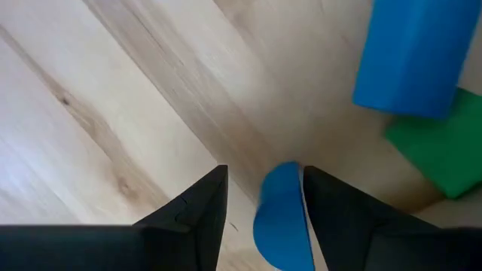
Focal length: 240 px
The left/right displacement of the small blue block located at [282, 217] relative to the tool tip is 0.5 centimetres right.
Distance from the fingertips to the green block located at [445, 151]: 6.9 centimetres.
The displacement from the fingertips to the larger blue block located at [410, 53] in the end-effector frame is 4.2 centimetres right, 5.4 centimetres up and 1.7 centimetres back.
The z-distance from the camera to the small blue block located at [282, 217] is 9.6 centimetres.
